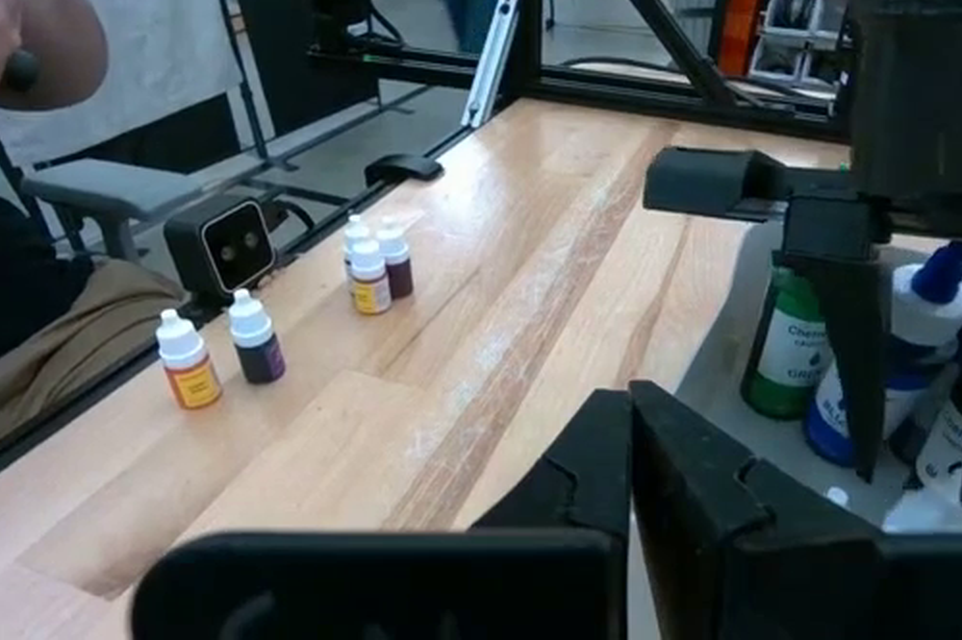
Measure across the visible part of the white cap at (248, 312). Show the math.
Real size ≈ 2.7 cm
Edges: (244, 288), (254, 345)
Size in pixels = √((254 - 244)² + (345 - 288)²) = 58 px
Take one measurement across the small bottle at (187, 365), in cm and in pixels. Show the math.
Real size ≈ 4.9 cm
Edges: (166, 309), (203, 406)
Size in pixels = √((203 - 166)² + (406 - 309)²) = 104 px
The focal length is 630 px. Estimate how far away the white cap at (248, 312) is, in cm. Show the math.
Depth = focal length · real size / size in pixels = 630 · 2.7 / 58 = 29.3 cm
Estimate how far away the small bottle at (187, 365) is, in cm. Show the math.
Depth = focal length · real size / size in pixels = 630 · 4.9 / 104 = 29.7 cm
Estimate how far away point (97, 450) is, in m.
0.266
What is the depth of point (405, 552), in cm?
3.6
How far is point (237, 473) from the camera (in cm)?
25.8
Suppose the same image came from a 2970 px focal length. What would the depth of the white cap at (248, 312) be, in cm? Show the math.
Depth = focal length · real size / size in pixels = 2970 · 2.7 / 58 = 138.3 cm
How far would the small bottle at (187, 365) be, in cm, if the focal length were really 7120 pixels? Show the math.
Depth = focal length · real size / size in pixels = 7120 · 4.9 / 104 = 335.5 cm
